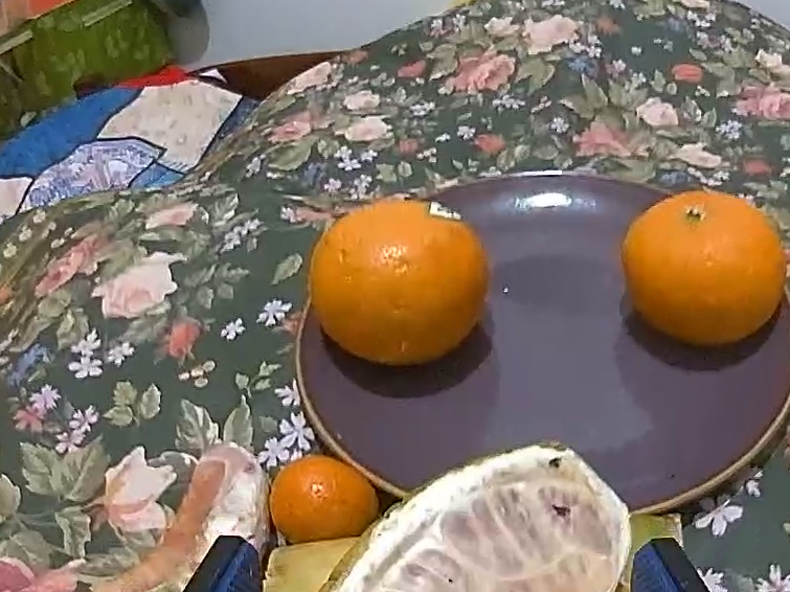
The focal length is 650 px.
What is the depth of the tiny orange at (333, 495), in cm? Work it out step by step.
Actual size ~ 3.2 cm
Opposite edges: (269, 502), (375, 491)
Size in the image = sqrt((375 - 269)**2 + (502 - 491)**2) = 107 px
Depth = focal length * actual size / size in the image = 650 * 3.2 / 107 = 19.4 cm
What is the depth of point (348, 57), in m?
0.614
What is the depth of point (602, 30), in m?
0.502
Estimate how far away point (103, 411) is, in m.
0.240
